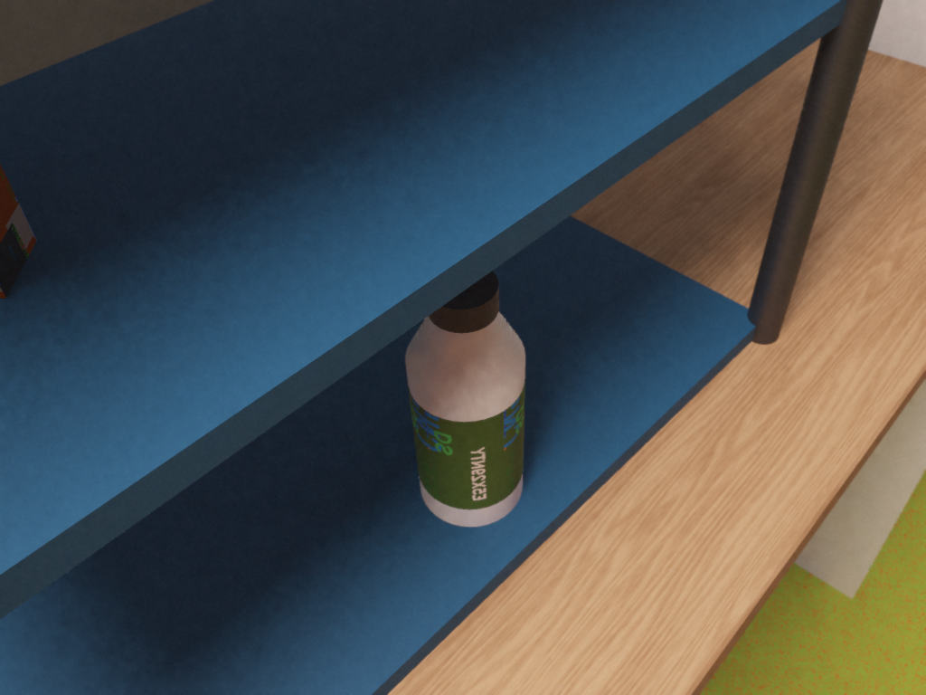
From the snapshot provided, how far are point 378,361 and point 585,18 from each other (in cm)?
22.9

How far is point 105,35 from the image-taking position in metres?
0.911

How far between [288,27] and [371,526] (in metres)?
0.236

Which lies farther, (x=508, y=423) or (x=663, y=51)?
(x=508, y=423)

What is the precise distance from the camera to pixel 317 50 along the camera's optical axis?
0.364 metres

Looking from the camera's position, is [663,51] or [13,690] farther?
[13,690]

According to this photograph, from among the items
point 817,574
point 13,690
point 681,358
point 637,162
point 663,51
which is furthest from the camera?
point 817,574

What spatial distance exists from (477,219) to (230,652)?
237mm

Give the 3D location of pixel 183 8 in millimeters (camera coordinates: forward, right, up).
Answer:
(963, -308, 372)

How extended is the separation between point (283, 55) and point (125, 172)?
0.093 meters

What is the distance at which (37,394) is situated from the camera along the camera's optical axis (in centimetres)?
23.3

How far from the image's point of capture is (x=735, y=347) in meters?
0.517

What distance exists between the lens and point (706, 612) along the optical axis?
412 mm

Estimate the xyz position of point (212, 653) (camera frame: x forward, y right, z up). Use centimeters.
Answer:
(39.2, -11.2, -13.7)

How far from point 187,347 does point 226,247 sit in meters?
0.044

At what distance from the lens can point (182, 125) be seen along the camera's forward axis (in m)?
0.326

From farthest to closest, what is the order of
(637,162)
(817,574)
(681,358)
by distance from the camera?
(817,574) > (681,358) > (637,162)

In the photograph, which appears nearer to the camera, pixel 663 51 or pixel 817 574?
pixel 663 51

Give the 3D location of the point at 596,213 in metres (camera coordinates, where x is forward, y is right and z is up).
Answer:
(0.630, 0.096, 0.097)

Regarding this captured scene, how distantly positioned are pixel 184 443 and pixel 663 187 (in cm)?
50.2

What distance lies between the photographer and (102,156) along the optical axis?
0.313 m

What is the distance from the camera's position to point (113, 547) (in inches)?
17.04

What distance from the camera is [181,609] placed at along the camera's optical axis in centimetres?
40.8
